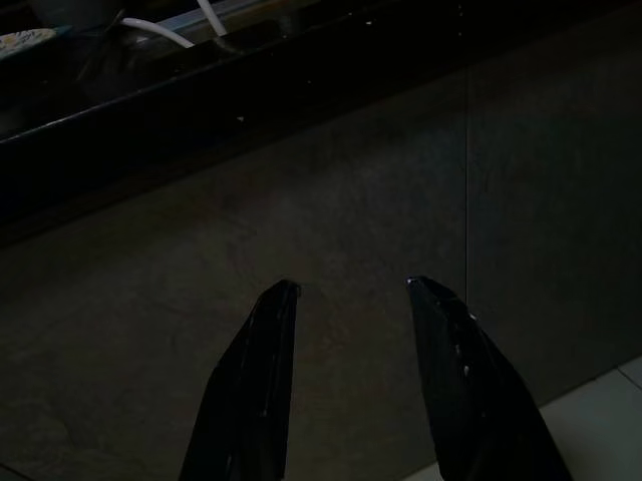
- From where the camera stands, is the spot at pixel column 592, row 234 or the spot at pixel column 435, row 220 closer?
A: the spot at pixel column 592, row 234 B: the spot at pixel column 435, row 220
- B: the spot at pixel column 435, row 220
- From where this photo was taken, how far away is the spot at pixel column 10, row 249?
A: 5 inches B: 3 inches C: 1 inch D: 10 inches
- D: 10 inches
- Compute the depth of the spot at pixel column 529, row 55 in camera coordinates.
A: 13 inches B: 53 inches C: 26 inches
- A: 13 inches
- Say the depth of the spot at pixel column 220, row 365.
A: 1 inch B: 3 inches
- B: 3 inches
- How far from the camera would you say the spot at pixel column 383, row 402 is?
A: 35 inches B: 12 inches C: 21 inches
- C: 21 inches
